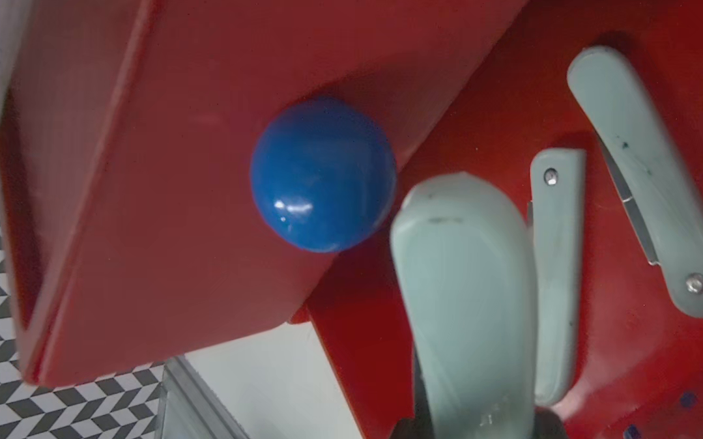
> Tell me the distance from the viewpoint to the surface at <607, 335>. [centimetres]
About 17 centimetres
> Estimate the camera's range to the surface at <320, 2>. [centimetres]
About 8 centimetres
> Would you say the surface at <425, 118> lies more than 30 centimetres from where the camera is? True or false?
False
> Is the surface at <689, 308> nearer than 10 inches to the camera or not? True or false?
True
